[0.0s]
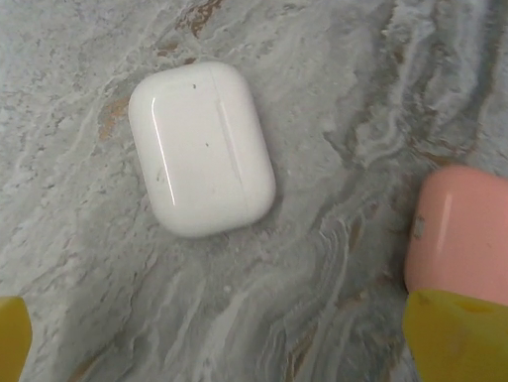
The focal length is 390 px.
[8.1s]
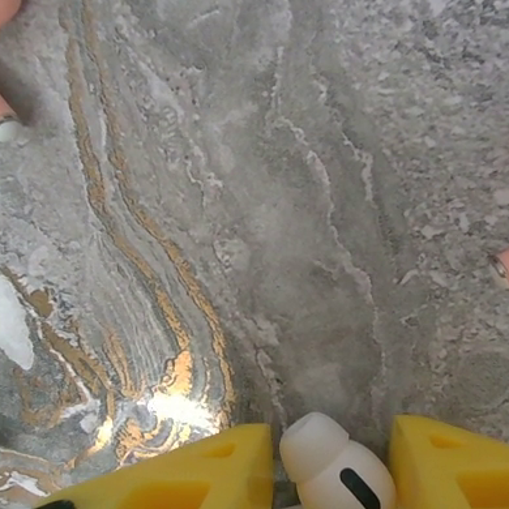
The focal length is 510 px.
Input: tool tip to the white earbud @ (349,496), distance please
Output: 1.1cm.
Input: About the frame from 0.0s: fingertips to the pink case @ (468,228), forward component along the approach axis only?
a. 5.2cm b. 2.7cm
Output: a
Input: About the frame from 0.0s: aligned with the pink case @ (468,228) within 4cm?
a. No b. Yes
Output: a
